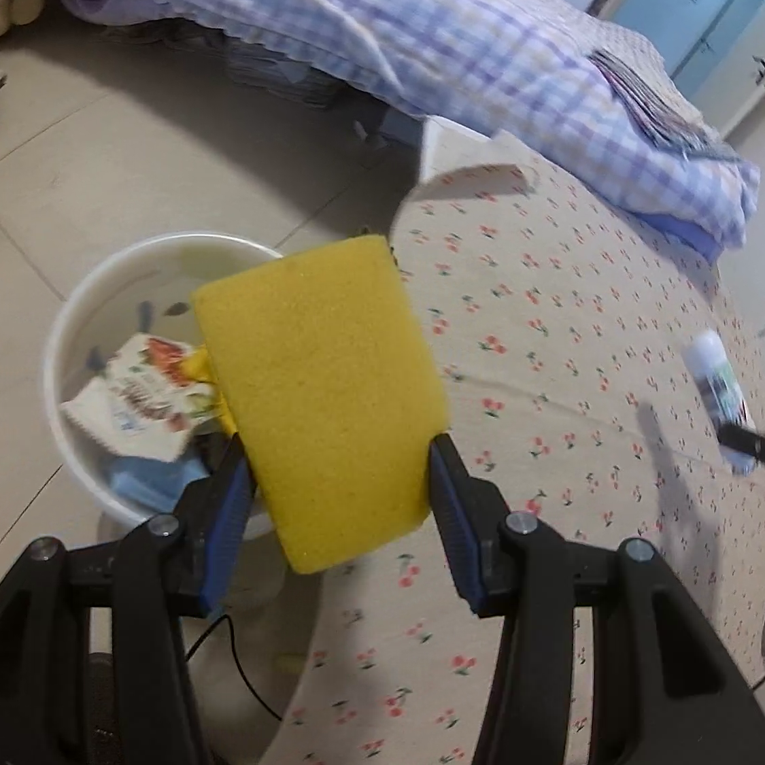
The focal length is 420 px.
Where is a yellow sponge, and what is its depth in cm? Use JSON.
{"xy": [324, 368], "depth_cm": 11.1}
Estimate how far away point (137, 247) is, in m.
0.233
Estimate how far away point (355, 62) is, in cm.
49.3
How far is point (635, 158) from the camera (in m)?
0.362
